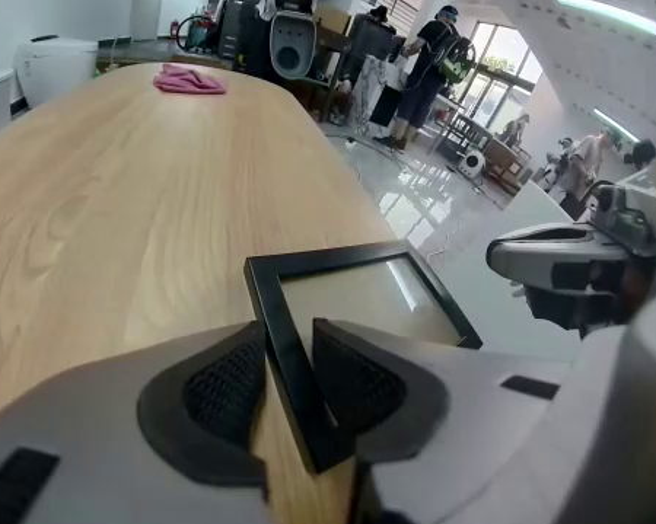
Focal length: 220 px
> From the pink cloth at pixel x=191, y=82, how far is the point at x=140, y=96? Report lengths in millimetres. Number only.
123
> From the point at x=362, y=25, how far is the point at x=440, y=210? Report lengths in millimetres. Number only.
2273
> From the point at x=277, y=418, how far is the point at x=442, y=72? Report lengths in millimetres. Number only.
2600
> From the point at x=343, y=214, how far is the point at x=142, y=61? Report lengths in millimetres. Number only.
2639
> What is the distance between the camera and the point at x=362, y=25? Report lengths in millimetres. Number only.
1630
